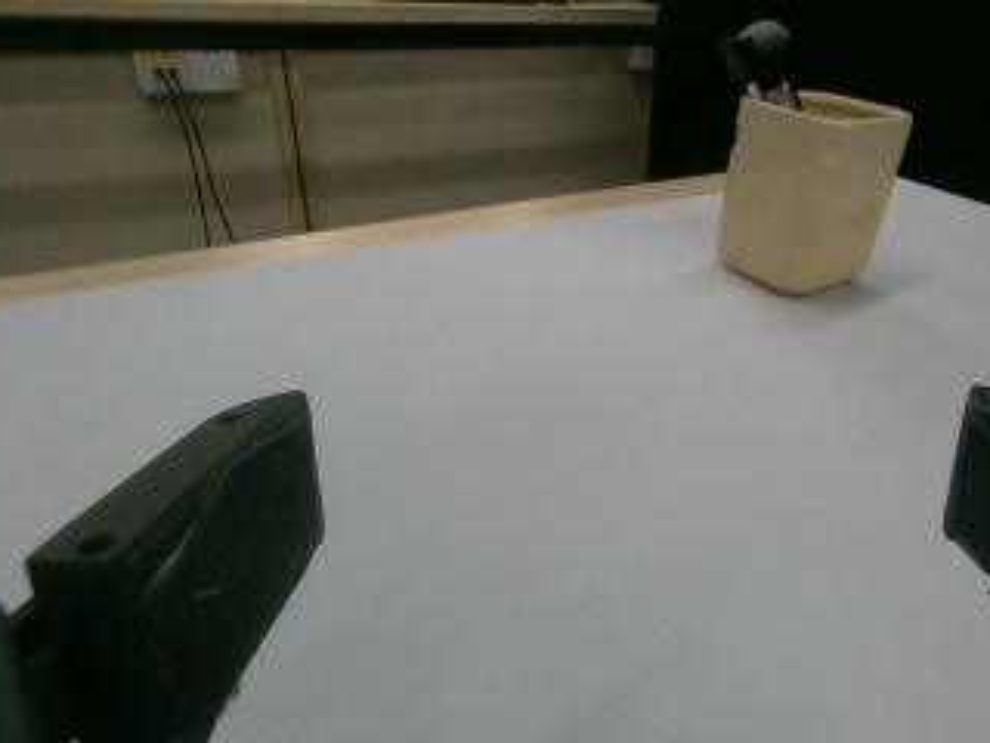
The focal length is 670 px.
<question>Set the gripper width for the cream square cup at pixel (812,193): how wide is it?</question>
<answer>Maybe 9.6 centimeters.</answer>
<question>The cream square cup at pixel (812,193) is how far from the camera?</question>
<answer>38.3 centimeters.</answer>
